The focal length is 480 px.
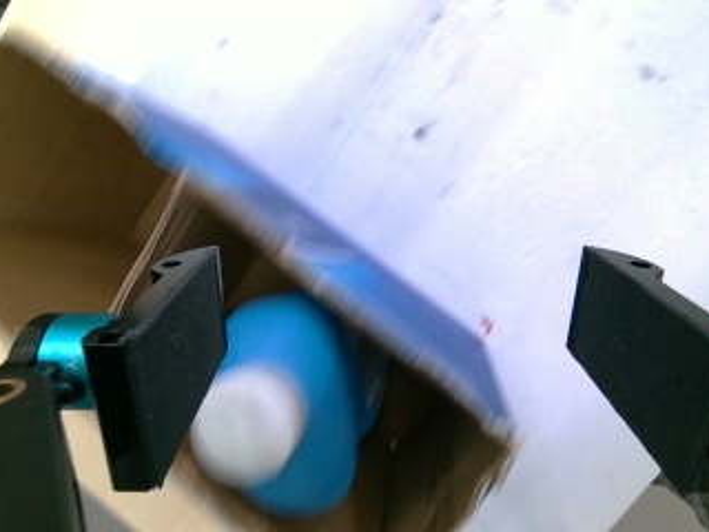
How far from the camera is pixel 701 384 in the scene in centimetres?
7.1

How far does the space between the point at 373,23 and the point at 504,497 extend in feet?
1.10

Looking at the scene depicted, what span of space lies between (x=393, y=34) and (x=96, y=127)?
0.638 ft

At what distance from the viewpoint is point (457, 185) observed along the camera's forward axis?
321 mm

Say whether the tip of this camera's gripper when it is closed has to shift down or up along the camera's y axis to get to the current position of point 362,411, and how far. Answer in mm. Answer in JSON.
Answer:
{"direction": "down", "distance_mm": 50}

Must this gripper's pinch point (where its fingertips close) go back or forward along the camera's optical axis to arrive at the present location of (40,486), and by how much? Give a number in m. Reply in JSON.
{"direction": "back", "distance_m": 0.064}

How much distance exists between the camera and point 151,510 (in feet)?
1.19

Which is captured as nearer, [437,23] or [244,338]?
[244,338]

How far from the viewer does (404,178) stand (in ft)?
1.07

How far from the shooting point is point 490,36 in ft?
1.02

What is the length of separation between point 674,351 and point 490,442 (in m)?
0.12

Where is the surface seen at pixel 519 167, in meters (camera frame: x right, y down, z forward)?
(0.108, -0.065, 0.314)

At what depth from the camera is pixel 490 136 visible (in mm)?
316

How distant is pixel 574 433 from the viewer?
1.047ft

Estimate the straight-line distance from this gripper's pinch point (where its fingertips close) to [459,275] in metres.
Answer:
0.22

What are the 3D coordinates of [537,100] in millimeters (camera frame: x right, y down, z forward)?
(118, -107, 310)

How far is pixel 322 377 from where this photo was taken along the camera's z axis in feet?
0.53

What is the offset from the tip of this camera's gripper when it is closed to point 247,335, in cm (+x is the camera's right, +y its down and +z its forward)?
(-4.6, 1.6, 4.8)

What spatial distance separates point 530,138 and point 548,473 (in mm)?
224

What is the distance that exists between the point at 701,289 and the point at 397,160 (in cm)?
21.1

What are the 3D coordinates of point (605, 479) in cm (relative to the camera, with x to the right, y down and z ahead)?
(16.8, 14.3, 31.8)

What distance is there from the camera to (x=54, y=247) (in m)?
0.27

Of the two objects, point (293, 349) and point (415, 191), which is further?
point (415, 191)
